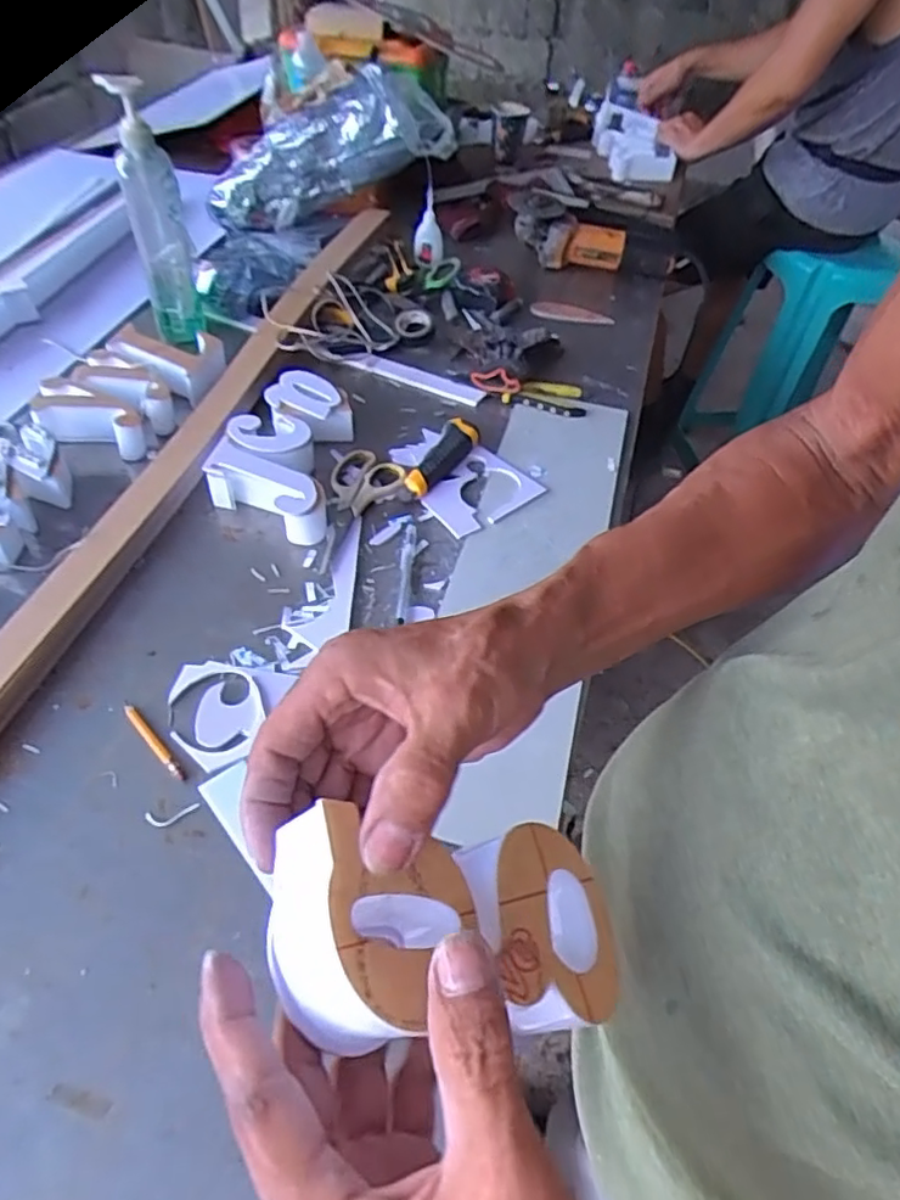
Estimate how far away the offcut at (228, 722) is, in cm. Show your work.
Endpoints: (212, 661), (212, 774)
True span ≈ 9.2 cm
Apparent span = 774 - 661 = 113 px
Focal length ≈ 730 px
Distance = focal length × true span / apparent span = 730 × 9.2 / 113 = 59.4 cm
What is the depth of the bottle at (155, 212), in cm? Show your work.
Endpoints: (120, 75), (192, 350)
True span ≈ 33.7 cm
Apparent span = √((192 - 120)² + (350 - 75)²) = 284 px
Distance = focal length × true span / apparent span = 730 × 33.7 / 284 = 86.6 cm
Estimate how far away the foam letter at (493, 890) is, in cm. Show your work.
Endpoints: (266, 932), (611, 932)
True span ≈ 12.6 cm
Apparent span = 611 - 266 = 345 px
Distance = focal length × true span / apparent span = 730 × 12.6 / 345 = 26.7 cm
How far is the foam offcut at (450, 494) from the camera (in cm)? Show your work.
Endpoints: (424, 429), (490, 526)
True span ≈ 13.1 cm
Apparent span = √((490 - 424)² + (526 - 429)²) = 117 px
Distance = focal length × true span / apparent span = 730 × 13.1 / 117 = 81.7 cm
